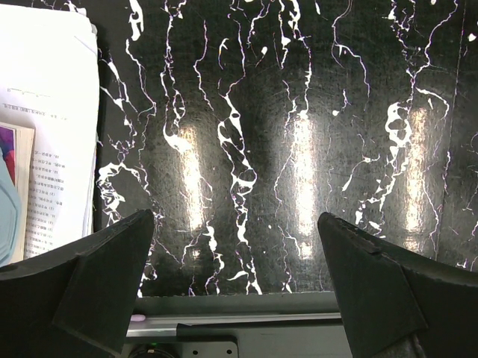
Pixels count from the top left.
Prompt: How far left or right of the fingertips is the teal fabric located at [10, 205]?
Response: 20.1 cm left

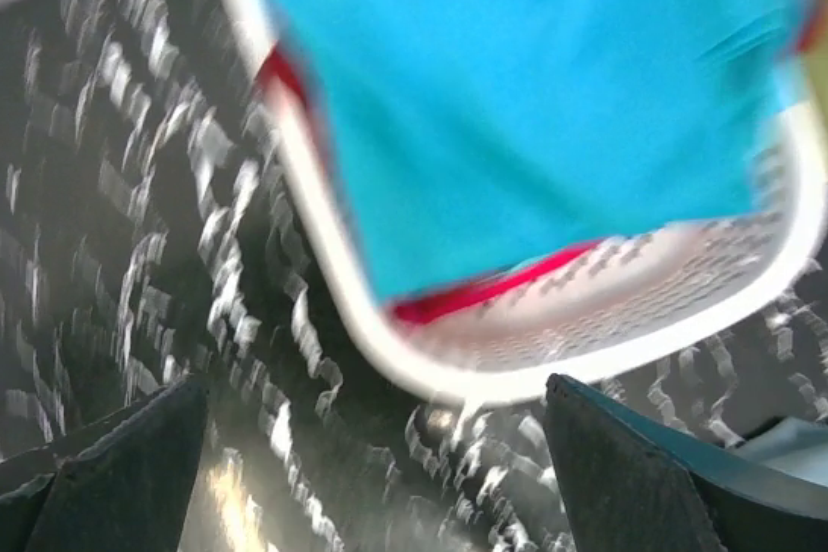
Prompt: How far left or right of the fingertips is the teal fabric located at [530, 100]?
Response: 6.7 cm right

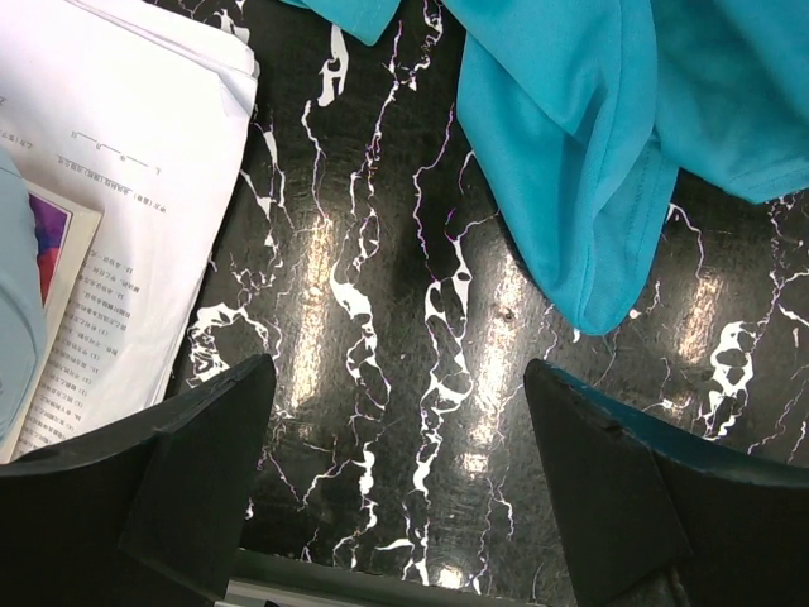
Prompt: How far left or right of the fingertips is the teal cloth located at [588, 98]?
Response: 8.5 cm right

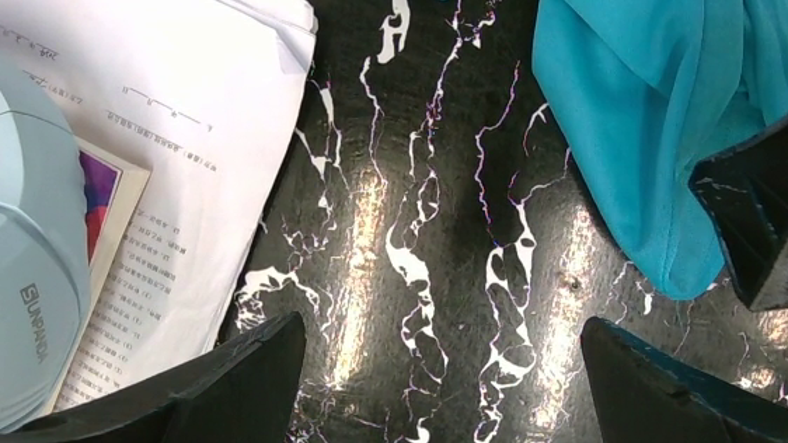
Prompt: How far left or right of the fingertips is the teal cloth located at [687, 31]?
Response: 10.8 cm right

